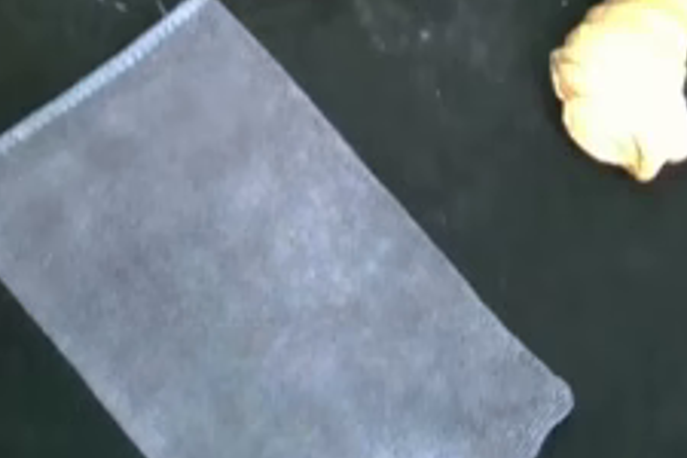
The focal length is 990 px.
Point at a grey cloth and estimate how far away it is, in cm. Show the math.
Pixel: (273, 328)
Endpoints: (128, 436), (395, 199)
Size in pixels = √((395 - 128)² + (436 - 199)²) = 357 px
Real size ≈ 11.3 cm
Depth = focal length · real size / size in pixels = 990 · 11.3 / 357 = 31.3 cm
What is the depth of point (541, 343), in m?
0.323
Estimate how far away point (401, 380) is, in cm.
29.6
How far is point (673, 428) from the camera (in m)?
0.321
